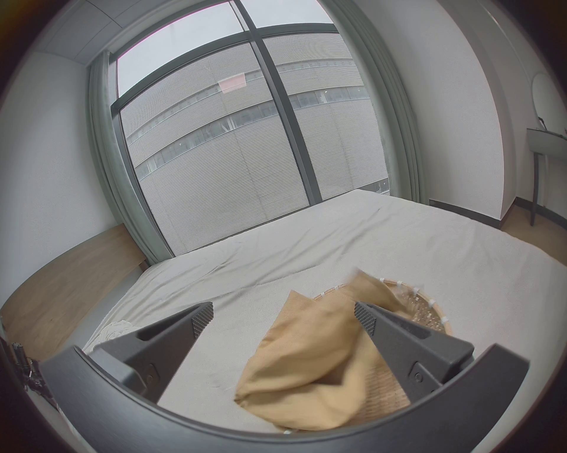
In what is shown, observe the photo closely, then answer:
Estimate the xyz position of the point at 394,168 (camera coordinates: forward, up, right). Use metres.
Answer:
(1.027, 0.476, 0.908)

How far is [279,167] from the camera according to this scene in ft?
3.82

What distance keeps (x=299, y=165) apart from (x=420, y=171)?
106.8 cm

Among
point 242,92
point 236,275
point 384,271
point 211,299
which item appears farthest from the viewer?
point 242,92

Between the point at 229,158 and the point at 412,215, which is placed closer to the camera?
the point at 412,215

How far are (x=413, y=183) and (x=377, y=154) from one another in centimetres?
41.2

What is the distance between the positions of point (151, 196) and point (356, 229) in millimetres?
1580

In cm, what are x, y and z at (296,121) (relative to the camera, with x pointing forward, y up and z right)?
(95.8, 74.6, 9.5)

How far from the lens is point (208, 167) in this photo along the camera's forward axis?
1.09 m

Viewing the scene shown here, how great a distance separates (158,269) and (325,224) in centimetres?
127.1

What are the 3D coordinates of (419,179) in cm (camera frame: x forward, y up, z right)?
(103.1, 41.3, 119.4)

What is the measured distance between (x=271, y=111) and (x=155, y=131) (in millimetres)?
1005

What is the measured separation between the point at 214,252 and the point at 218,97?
1.20 meters

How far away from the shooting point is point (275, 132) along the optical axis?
108.5cm

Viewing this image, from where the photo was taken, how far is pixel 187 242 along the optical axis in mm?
1233

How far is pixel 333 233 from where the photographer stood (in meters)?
0.65

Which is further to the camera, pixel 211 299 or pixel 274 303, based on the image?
pixel 211 299

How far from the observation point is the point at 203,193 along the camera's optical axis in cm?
114.3

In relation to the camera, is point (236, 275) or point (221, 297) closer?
point (221, 297)

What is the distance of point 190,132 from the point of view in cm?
99.1

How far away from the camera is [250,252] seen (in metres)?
0.76

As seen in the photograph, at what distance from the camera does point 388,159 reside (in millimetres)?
1032

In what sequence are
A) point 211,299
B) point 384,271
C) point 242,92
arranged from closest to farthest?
point 384,271 → point 211,299 → point 242,92
